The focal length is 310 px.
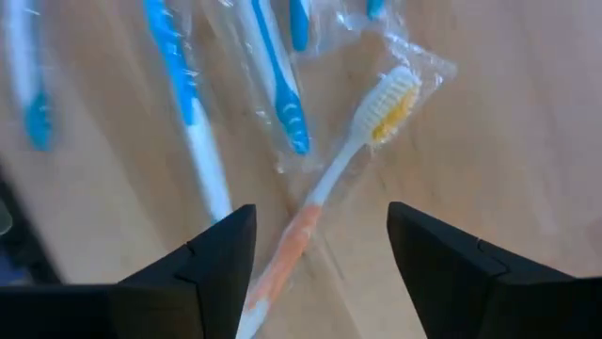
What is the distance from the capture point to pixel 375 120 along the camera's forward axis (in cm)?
12.3

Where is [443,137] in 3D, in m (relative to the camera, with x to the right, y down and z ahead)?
(0.058, -0.011, 0.122)

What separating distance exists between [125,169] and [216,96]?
0.06 meters

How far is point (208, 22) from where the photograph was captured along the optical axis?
0.417 ft

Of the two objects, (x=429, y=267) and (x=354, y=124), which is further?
(x=354, y=124)

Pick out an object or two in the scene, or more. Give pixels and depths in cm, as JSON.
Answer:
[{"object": "orange toothbrush", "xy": [310, 203], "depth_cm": 13.6}]

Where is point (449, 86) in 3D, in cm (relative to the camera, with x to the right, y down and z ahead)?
(5.8, -3.1, 11.8)

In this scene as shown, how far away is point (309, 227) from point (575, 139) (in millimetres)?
109

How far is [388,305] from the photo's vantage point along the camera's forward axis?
5.50 inches

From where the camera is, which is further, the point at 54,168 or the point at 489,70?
the point at 54,168

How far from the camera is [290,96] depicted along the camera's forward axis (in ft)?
0.41

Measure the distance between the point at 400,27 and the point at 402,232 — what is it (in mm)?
77

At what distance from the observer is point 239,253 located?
81 mm

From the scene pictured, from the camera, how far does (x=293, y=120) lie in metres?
0.13

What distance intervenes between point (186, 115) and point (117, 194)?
2.25 inches

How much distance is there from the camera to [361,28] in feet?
0.39

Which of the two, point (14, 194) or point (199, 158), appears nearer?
point (199, 158)

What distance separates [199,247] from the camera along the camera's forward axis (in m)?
0.07
